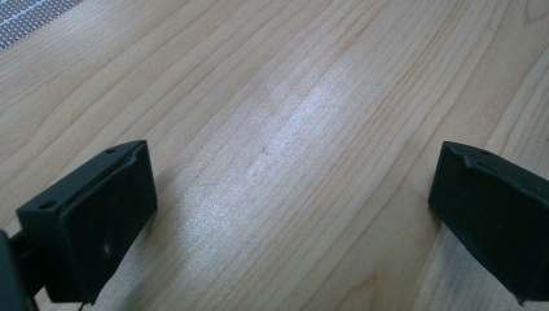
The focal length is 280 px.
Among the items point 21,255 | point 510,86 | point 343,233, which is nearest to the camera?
point 21,255

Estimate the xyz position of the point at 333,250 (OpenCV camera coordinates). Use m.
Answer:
(0.019, 0.031, 0.092)

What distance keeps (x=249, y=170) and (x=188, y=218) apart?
0.087ft

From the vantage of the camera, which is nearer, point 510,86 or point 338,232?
point 338,232

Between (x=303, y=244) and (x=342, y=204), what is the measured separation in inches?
0.76

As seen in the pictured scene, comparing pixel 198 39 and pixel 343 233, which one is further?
pixel 198 39

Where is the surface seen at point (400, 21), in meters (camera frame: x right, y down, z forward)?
(0.059, -0.063, 0.131)

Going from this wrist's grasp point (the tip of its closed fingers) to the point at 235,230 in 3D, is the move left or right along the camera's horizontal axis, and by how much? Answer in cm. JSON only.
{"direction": "left", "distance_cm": 2.3}

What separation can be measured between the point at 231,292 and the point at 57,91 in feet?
0.342

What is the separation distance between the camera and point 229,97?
11.3cm

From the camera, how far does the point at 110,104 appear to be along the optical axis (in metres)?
0.111

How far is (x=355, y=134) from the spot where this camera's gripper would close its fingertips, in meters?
0.024

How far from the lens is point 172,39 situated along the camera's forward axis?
0.124 m

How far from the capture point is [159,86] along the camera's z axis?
0.115 meters

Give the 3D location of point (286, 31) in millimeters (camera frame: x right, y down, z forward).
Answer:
(6, -56, 127)

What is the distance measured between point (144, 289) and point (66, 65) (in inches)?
3.86

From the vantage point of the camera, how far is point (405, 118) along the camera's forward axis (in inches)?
4.37

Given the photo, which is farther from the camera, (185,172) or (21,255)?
(185,172)

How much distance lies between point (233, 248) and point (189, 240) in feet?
0.049

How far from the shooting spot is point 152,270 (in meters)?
0.089

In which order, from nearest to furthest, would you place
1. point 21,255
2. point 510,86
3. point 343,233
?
point 21,255
point 343,233
point 510,86

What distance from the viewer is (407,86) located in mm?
117

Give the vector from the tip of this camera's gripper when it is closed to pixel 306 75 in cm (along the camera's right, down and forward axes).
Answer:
(0.3, -3.5, 0.7)

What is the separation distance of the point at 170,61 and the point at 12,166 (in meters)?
0.069

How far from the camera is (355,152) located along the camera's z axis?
10.5 cm

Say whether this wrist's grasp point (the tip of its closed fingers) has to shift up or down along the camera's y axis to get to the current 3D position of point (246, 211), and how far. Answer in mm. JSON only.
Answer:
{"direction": "down", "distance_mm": 17}

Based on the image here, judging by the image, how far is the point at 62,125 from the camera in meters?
0.107
